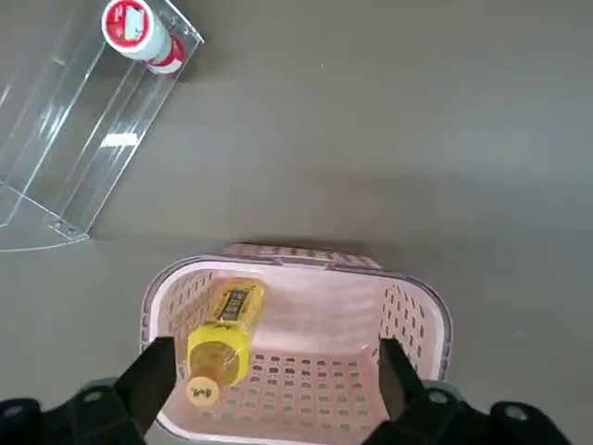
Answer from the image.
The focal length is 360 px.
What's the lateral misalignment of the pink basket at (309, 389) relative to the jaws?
right by 1.8 centimeters
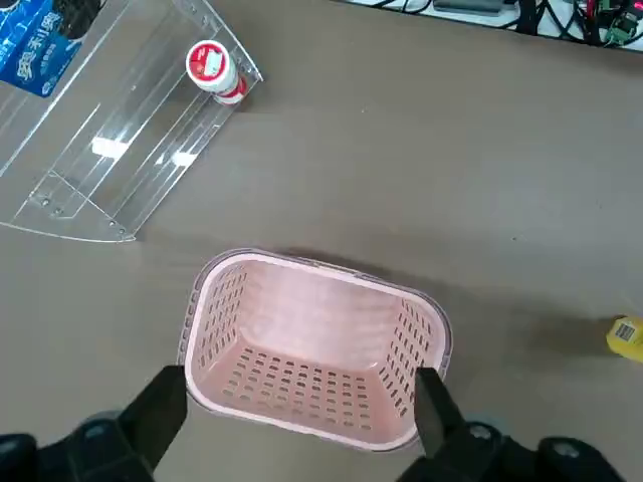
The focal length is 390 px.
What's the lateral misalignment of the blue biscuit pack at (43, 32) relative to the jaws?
left by 23.9 centimeters
